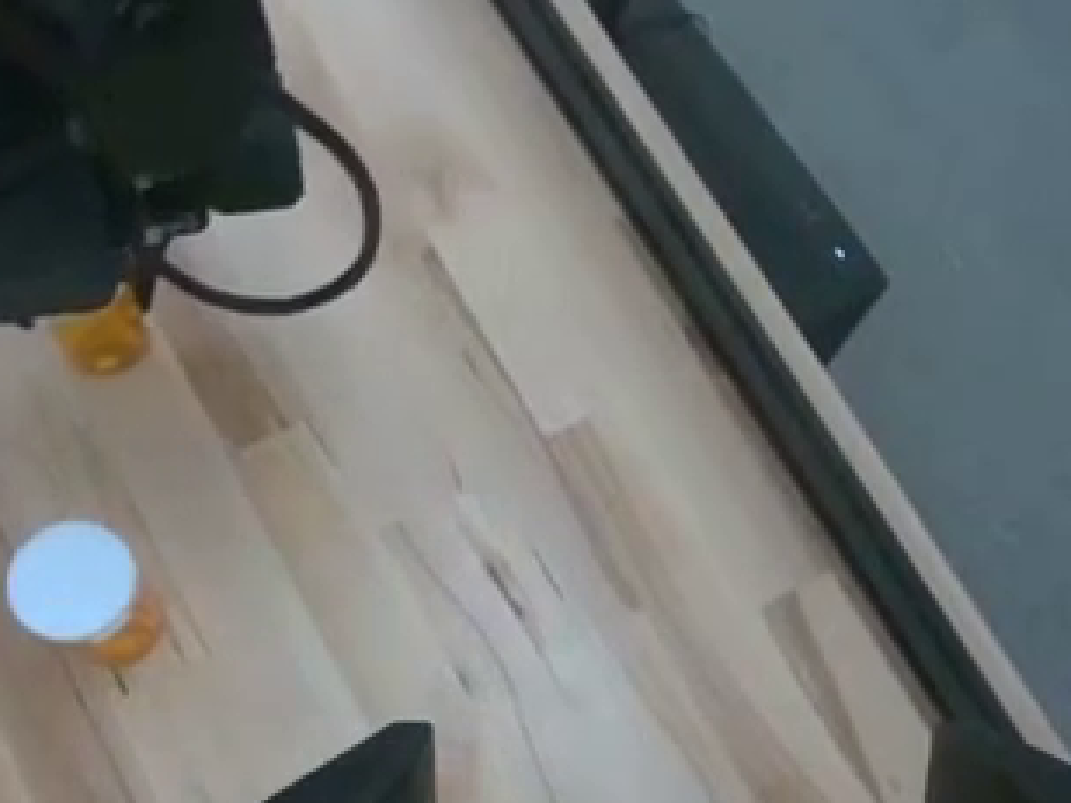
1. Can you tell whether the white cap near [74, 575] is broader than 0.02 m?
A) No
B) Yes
B
